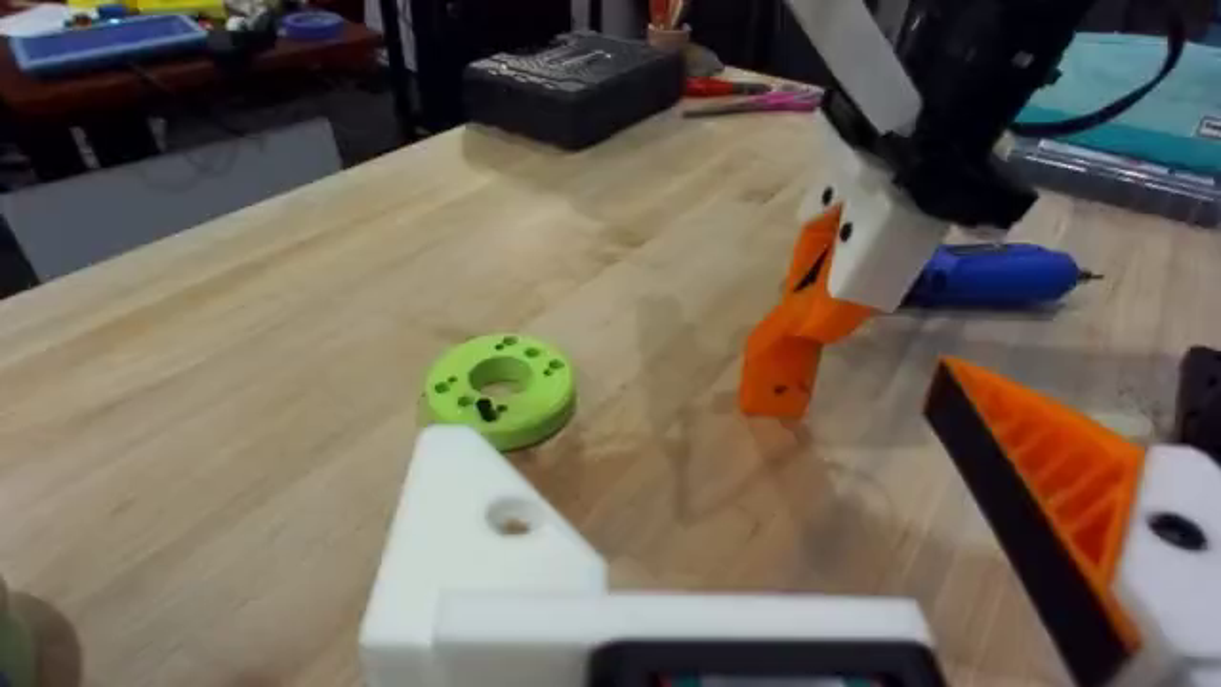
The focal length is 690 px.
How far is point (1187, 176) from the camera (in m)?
0.645
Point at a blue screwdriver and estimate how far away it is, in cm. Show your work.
Location: (981, 275)
Edges: (1002, 245), (1002, 308)
Span in the image = 308 - 245 = 63 px
Real span ≈ 4.6 cm
Depth = focal length × real span / span in the image = 690 × 4.6 / 63 = 50.4 cm
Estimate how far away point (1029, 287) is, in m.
0.500
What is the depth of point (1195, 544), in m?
0.105
